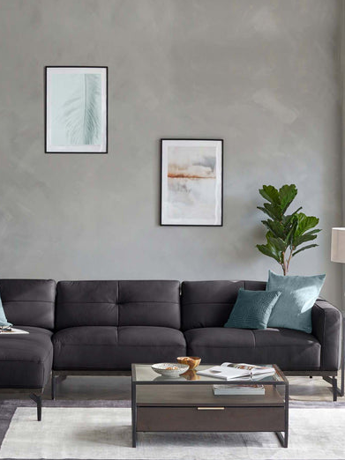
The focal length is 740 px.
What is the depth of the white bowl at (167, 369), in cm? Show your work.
Opposite edges: (151, 367), (188, 369)
Real span ≈ 22.0 cm
Span in pixels = √((188 - 151)² + (369 - 367)²) = 37 px
Depth = focal length × real span / span in pixels = 740 × 22.0 / 37 = 440.0 cm
